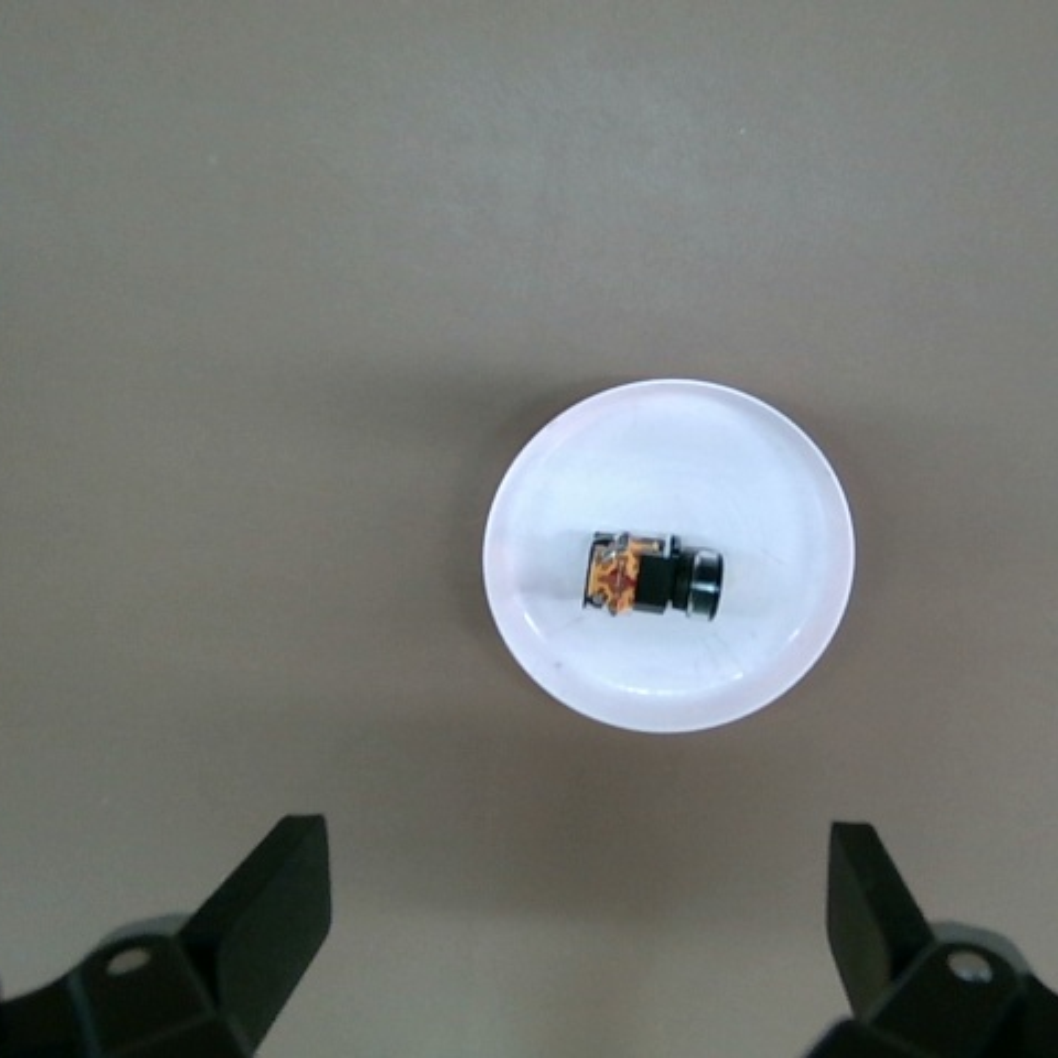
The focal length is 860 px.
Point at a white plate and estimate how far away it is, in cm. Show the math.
Pixel: (693, 461)
Edges: (483, 555), (854, 555)
Size in pixels = 854 - 483 = 371 px
Real size ~ 18.5 cm
Depth = focal length * real size / size in pixels = 860 * 18.5 / 371 = 42.9 cm
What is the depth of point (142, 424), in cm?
41.8
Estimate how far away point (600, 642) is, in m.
0.45
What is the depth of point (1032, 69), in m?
0.39
